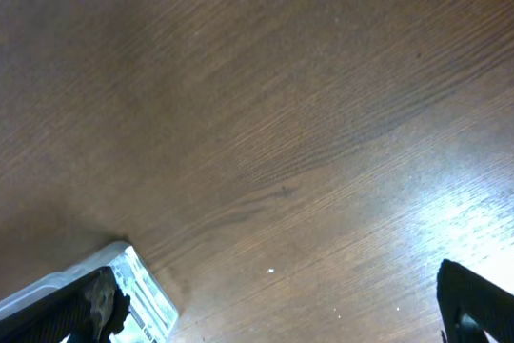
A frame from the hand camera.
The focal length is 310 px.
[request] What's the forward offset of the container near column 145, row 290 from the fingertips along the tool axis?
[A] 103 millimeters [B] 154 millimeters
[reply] [B] 154 millimeters
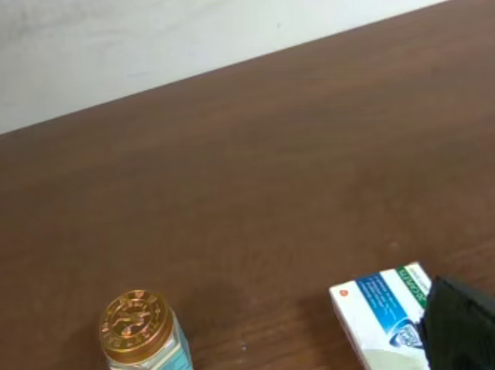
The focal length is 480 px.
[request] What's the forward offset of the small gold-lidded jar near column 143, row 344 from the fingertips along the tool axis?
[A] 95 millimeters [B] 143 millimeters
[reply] [A] 95 millimeters
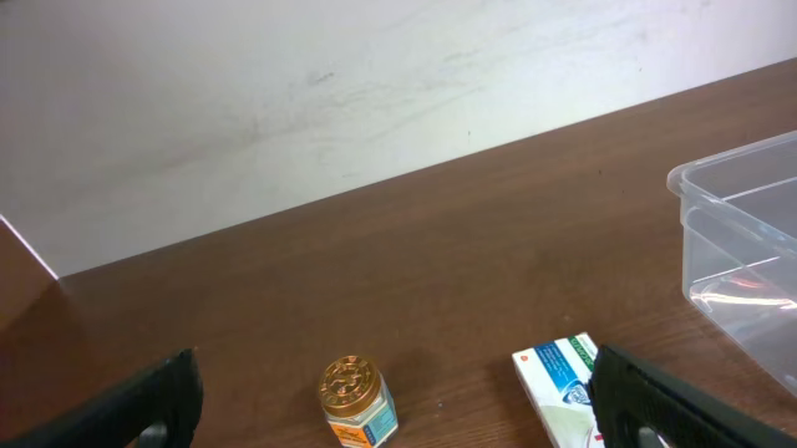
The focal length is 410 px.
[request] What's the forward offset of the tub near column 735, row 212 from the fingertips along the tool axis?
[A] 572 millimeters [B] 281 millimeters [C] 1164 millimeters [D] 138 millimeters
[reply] [D] 138 millimeters
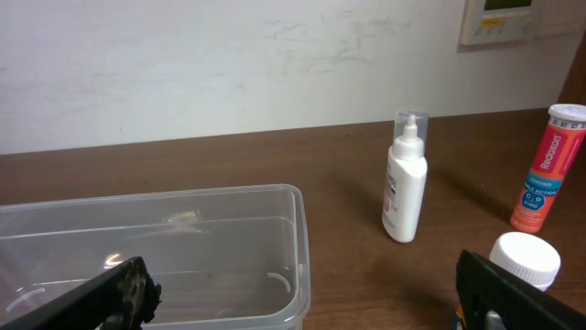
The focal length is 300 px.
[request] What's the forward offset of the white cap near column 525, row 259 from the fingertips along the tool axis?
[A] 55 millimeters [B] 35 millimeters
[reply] [A] 55 millimeters
